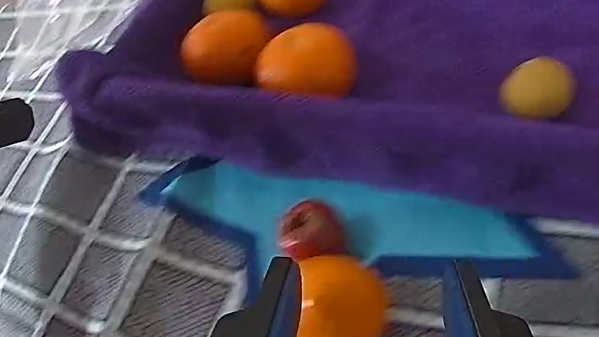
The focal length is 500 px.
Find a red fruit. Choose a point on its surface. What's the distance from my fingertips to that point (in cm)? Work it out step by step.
Where the fingertips would meet: at (374, 284), depth ≈ 12.9 cm
Red fruit: at (309, 229), depth ≈ 15.9 cm
Forward = object depth - fingertip depth = 15.9 - 12.9 = 3.0 cm
Right of the fingertips ≈ -2.1 cm
Down from the fingertips ≈ -1.0 cm
Straight-line distance = √(forward² + right² + down²) = √(3.0² + (-2.1)² + (-1.0)²) = 3.8 cm
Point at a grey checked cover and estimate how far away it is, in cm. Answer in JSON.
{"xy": [6, 273], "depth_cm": 18.7}
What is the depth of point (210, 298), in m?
0.169
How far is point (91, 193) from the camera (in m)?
0.210
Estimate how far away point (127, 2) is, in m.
0.306
